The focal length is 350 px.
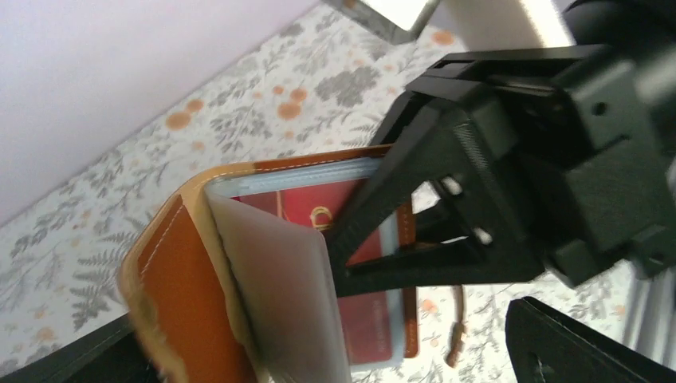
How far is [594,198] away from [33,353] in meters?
0.522

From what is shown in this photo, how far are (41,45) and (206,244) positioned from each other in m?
0.443

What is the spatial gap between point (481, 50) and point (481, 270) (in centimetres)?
7.8

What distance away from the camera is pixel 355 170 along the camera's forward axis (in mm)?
123

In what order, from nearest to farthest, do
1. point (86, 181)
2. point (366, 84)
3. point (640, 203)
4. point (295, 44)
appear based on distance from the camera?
point (640, 203)
point (86, 181)
point (366, 84)
point (295, 44)

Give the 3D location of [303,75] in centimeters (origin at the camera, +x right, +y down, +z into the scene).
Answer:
(-6.6, -20.9, 62.8)

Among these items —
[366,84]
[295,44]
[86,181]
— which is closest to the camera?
[86,181]

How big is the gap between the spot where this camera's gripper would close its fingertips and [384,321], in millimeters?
58

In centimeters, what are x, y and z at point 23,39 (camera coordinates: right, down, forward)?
(-34.4, -16.4, 37.3)

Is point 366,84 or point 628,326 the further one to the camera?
point 366,84

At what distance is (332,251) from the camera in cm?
12.5

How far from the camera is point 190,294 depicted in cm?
9.4

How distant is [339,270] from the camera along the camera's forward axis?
5.03 inches

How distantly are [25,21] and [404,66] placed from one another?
0.541 metres

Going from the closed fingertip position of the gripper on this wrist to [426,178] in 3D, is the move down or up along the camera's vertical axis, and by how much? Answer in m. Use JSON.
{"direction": "up", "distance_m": 0.038}

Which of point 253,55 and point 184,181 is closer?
point 184,181

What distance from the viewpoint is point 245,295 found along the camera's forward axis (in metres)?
0.125

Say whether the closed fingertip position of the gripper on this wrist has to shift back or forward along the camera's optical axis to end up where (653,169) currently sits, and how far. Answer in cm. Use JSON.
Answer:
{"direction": "back", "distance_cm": 1.8}

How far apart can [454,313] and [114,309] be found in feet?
1.321

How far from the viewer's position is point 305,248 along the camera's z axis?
0.088 m

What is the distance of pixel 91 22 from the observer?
1.366ft

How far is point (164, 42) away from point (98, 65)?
9.9 cm

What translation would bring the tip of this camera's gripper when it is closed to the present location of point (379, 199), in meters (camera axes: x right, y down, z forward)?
(0.011, -0.031, 0.018)

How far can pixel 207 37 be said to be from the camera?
568 millimetres

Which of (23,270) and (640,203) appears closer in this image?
(640,203)

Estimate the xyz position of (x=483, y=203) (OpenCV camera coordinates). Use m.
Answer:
(0.044, 0.004, 0.105)

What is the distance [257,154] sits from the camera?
0.528 meters
